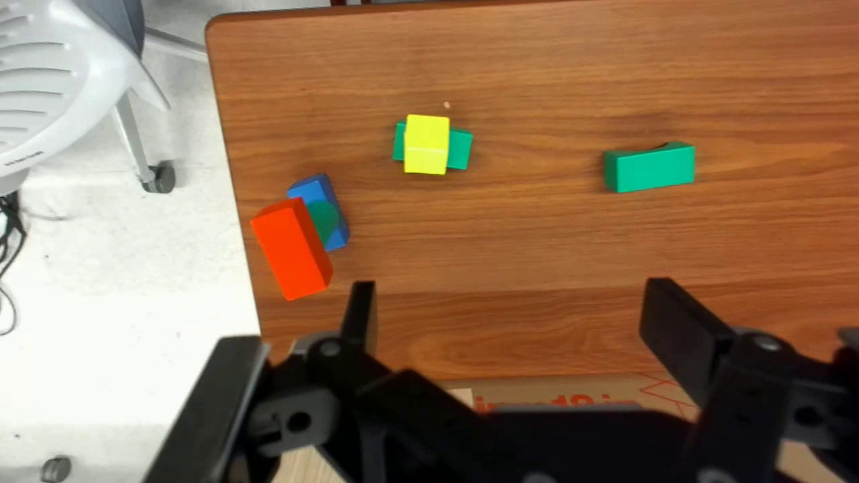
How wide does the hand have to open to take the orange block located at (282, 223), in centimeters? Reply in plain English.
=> The width across the orange block located at (282, 223) works out to 4 cm.
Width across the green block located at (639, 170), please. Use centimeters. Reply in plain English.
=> The width across the green block located at (639, 170) works out to 3 cm.
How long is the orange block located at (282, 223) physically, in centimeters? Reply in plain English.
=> The overall length of the orange block located at (282, 223) works out to 6 cm.
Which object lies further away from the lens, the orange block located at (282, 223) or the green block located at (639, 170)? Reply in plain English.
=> As for the orange block located at (282, 223) and the green block located at (639, 170), the farther away is the green block.
